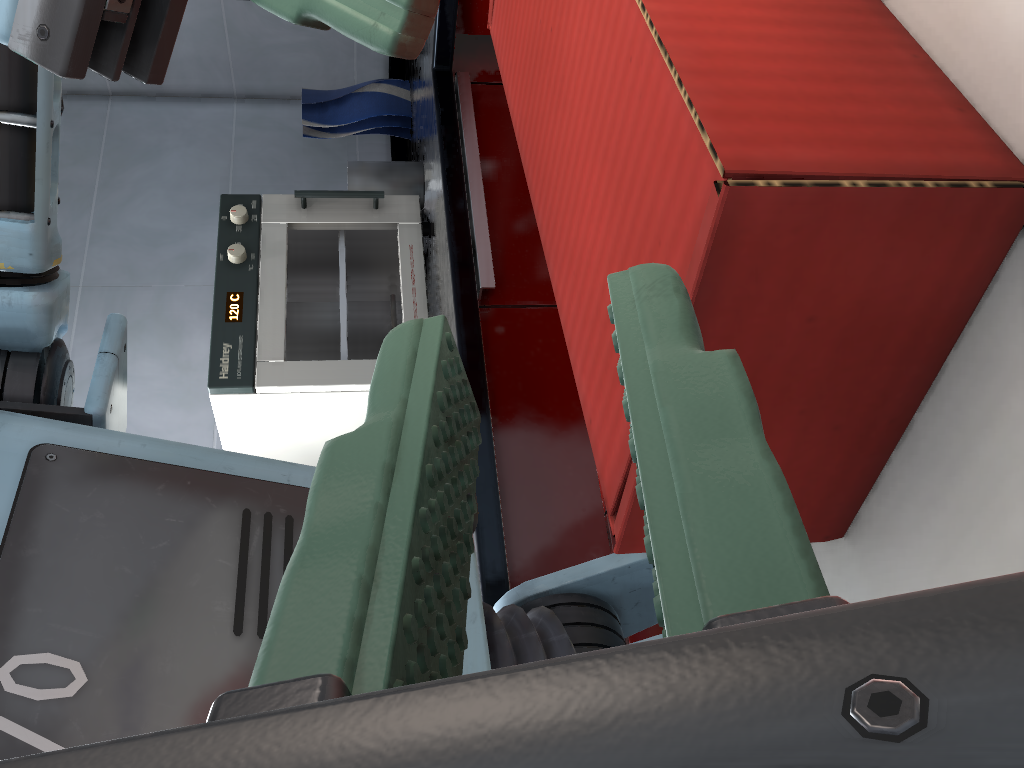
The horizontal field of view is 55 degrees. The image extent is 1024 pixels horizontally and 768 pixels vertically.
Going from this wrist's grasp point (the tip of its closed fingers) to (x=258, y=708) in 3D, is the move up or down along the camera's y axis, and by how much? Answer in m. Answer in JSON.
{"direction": "down", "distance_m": 0.033}

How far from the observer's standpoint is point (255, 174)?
92.40 inches

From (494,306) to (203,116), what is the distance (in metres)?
1.31

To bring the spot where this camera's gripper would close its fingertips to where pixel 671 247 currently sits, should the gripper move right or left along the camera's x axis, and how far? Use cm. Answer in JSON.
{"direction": "right", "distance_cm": 2.7}

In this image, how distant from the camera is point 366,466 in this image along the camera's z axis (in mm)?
116

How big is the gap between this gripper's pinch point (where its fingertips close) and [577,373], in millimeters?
115

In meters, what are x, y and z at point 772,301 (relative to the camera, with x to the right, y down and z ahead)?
(0.048, -0.015, 0.179)

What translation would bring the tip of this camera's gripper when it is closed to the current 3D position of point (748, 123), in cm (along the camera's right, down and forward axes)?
(3.7, -4.0, 2.0)

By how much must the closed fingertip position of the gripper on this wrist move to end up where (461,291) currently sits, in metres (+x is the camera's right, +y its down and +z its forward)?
(-0.080, -0.132, 1.308)

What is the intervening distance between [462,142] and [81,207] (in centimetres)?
107.0

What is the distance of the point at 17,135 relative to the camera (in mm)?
624

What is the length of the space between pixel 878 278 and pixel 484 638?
0.47 metres

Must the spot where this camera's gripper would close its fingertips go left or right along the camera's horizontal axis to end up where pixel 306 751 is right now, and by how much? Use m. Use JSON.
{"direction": "left", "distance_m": 0.018}

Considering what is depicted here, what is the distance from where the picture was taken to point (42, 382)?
2.187ft

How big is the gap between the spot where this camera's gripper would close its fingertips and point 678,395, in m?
0.04

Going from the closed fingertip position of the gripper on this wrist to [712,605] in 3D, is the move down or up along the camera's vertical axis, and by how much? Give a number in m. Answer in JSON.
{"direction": "down", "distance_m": 0.024}

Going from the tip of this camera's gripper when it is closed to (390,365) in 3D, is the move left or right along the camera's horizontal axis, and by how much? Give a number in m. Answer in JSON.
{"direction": "left", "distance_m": 0.022}

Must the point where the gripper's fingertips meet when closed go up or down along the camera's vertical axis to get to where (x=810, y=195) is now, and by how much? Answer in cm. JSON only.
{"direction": "up", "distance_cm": 2.6}

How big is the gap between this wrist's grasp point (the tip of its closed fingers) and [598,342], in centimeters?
9.5

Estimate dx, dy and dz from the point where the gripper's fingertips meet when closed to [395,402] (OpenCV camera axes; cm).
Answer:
(-2.0, 0.8, -2.4)
